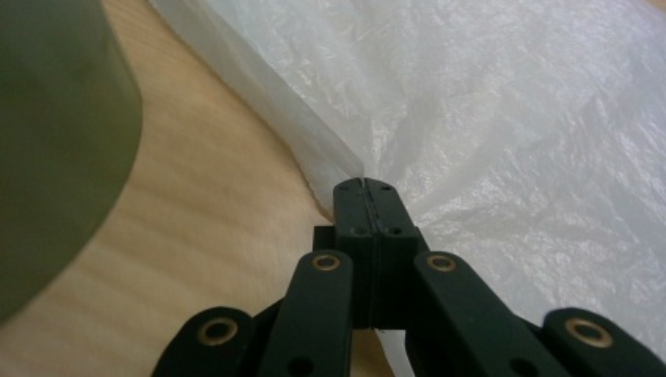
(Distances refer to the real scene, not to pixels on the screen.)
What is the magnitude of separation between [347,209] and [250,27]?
0.100 meters

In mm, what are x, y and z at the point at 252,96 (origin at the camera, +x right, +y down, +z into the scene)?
(-31, -35, 131)

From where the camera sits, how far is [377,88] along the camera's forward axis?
5.88 inches

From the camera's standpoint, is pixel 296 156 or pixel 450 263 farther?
pixel 296 156

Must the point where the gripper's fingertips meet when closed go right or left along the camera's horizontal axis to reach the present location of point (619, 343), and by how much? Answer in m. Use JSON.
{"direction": "right", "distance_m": 0.035}

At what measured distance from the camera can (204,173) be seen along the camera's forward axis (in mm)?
120

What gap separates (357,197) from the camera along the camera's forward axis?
0.311 feet

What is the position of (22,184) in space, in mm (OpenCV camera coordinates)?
(-74, -1, 81)

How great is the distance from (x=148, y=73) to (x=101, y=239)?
72 millimetres

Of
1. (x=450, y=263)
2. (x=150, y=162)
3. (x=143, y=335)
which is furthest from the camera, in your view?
(x=150, y=162)

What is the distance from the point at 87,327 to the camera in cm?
9.5

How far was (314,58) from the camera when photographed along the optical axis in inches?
5.60

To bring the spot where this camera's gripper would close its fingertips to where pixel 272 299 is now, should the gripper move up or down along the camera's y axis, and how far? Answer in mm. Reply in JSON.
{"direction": "down", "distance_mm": 27}

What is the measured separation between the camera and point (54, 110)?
8.4 cm

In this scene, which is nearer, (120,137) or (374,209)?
(374,209)

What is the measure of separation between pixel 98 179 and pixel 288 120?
0.201ft

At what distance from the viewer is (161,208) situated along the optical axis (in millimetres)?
113

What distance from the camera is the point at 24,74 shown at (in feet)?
0.245

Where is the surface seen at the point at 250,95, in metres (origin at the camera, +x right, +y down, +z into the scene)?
(-0.031, -0.036, 0.132)

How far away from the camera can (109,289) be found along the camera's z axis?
3.96 inches

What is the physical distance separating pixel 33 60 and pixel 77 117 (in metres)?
0.019

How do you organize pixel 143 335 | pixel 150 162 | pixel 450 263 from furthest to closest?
pixel 150 162, pixel 143 335, pixel 450 263

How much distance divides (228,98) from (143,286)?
0.076 meters

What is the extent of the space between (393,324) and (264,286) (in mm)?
42

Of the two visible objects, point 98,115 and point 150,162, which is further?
point 150,162

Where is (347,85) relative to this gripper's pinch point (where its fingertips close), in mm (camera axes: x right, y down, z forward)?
(-2, -49, 30)

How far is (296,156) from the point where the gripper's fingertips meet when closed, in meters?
0.027
